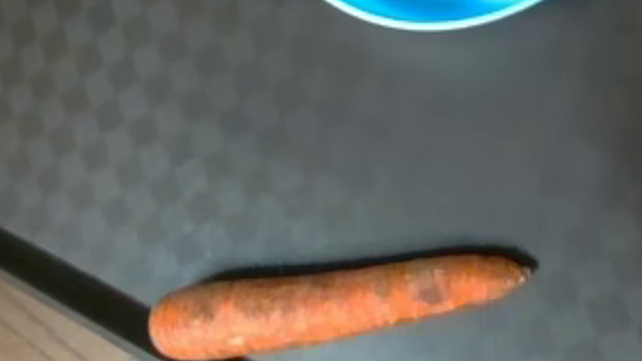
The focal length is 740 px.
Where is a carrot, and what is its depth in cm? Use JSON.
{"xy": [231, 318], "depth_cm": 25.8}
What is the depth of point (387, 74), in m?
0.26
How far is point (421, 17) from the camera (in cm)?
22.4
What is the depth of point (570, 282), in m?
0.25
